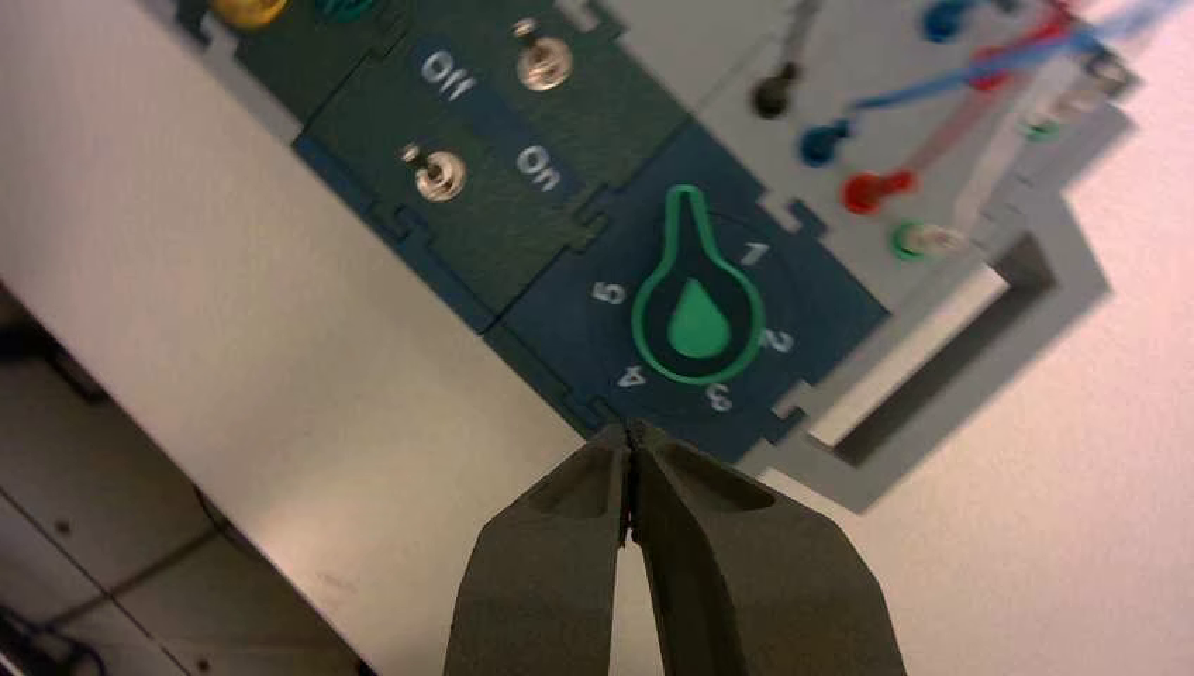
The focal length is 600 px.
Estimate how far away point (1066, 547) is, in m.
0.300
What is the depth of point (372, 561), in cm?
33.1
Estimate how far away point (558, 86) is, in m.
0.211
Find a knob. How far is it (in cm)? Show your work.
Position in the image: (696, 299)
Edges: (650, 273), (762, 308)
Size in pixels = √((762 − 650)² + (308 − 273)²) = 117 px
Physical size ≈ 3.8 cm
Depth = focal length × physical size / size in pixels = 600 × 3.8 / 117 = 19.5 cm
